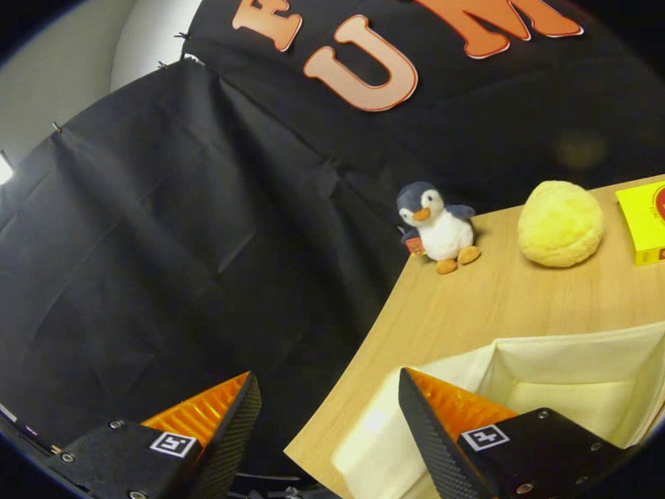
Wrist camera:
- Compare the depth of the wooden table at (477, 310) and the plush penguin at (439, 227); which is closer to the camera?
- the wooden table
- What is the distance between the wooden table at (477, 310) and the plush penguin at (439, 227), measured point to point?
- about 8.7 inches
- Determine the distance from the surface at (429, 200) to the surface at (115, 149).
- about 39.2 inches
- Would you say the round yellow plush bun at (560, 223) or the surface at (177, 168) is farther from the camera?
- the surface at (177, 168)
